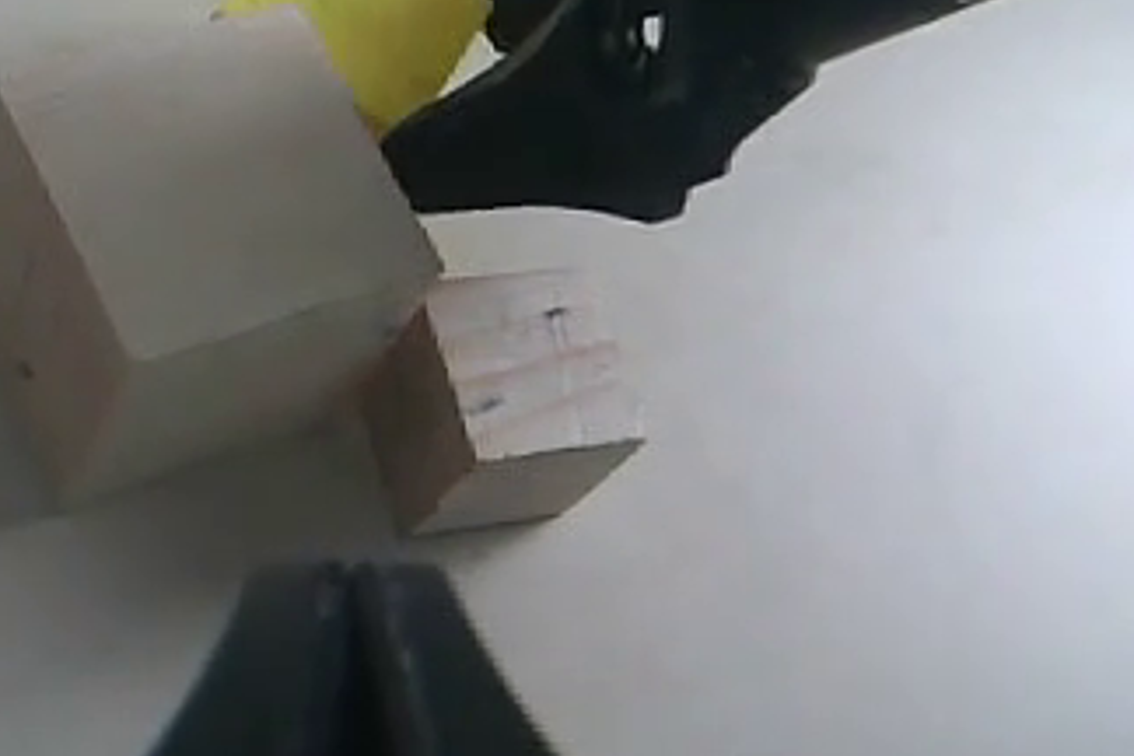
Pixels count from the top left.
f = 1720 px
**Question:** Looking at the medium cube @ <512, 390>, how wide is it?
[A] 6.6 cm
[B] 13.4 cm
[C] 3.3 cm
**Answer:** A

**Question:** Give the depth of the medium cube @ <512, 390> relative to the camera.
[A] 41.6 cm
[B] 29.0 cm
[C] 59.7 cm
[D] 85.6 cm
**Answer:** A

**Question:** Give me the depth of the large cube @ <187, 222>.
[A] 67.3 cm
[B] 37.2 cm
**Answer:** B

